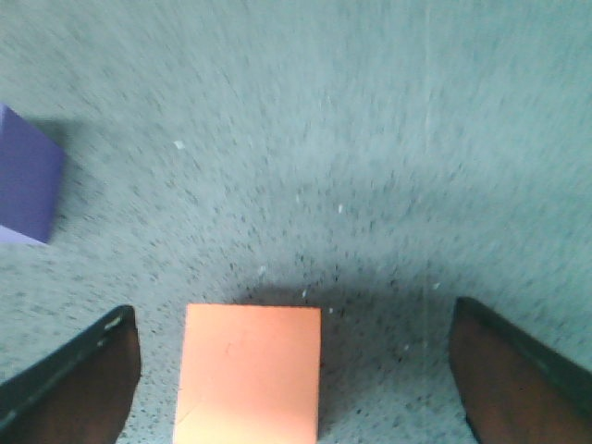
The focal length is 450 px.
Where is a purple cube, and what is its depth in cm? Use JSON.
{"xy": [26, 185], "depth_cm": 24.9}
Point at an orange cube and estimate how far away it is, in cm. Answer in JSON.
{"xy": [251, 371], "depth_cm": 19.0}
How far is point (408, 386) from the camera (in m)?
0.24
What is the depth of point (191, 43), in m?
0.31
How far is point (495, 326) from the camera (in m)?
0.10
